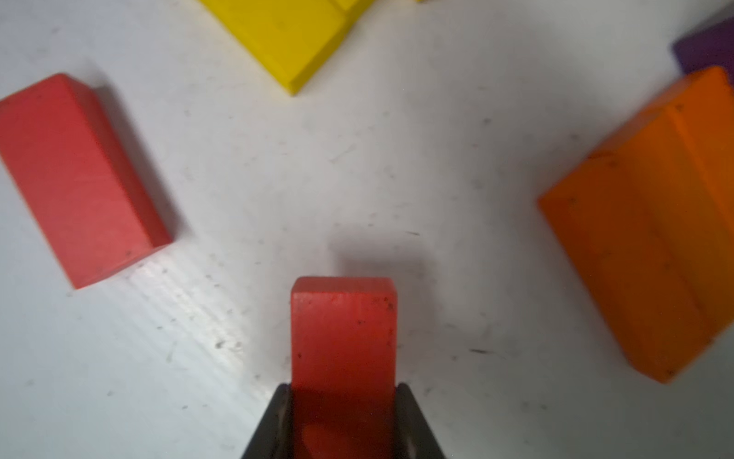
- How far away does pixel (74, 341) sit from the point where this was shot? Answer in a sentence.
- The image puts pixel (74, 341) at a depth of 10.6 cm.
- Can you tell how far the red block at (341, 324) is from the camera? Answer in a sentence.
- The camera depth at the red block at (341, 324) is 8.6 cm.
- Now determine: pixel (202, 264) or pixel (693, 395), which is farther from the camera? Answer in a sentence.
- In this photo, of pixel (202, 264) and pixel (693, 395), the more distant one is pixel (693, 395).
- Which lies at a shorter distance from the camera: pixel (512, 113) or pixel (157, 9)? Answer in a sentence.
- In the depth comparison of pixel (512, 113) and pixel (157, 9), the closer one is pixel (157, 9).
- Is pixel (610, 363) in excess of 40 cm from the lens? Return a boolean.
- false
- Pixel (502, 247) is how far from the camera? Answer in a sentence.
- Relative to the camera, pixel (502, 247) sits at a depth of 13.8 cm.
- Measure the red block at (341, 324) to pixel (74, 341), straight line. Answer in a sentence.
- The straight-line distance between the red block at (341, 324) and pixel (74, 341) is 10.4 cm.
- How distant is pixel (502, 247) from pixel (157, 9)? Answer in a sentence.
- In the real scene, pixel (157, 9) and pixel (502, 247) are separated by 16.0 cm, point to point.
